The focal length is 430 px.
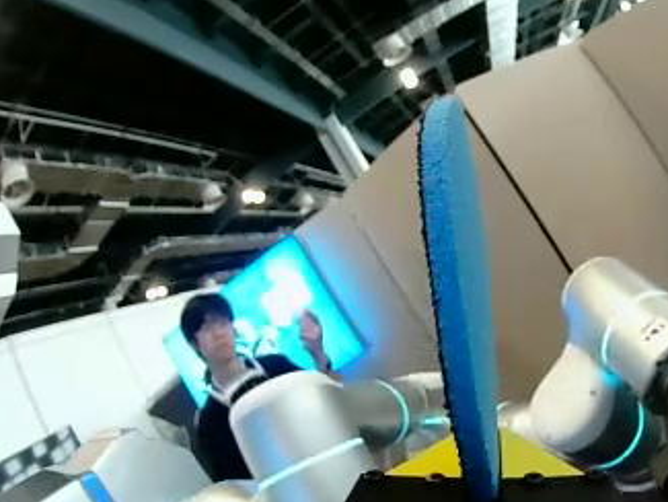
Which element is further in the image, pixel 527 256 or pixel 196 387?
pixel 196 387

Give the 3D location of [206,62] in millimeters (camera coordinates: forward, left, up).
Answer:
(4394, 1561, 2019)

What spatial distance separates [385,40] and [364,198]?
13.500 feet

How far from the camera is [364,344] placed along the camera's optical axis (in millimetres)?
2008

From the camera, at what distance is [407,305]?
2.09 metres

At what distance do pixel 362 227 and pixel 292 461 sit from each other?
1.79 meters

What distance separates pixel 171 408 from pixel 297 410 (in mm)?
2770

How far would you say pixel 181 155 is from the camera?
592.3cm

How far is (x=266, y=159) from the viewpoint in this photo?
6.61 metres

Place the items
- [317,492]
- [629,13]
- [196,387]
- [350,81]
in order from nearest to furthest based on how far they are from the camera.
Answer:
[317,492], [629,13], [196,387], [350,81]

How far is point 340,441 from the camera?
0.39 metres

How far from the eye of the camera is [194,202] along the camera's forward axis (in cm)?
657.2

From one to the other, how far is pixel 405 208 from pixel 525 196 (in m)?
0.56

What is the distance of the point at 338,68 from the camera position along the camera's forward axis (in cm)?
609.0

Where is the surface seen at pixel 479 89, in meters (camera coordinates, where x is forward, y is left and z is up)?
(1.575, -0.544, 0.654)

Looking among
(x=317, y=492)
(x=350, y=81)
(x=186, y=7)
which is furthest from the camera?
(x=350, y=81)

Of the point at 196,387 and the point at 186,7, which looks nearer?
the point at 196,387

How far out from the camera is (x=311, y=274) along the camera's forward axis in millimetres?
2036

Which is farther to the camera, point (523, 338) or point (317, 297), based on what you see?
point (317, 297)

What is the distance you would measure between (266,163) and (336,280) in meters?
4.79

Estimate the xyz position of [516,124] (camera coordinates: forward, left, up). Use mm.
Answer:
(1549, -694, 513)

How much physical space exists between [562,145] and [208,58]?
4.13 meters

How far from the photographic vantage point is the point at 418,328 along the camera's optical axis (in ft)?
6.84
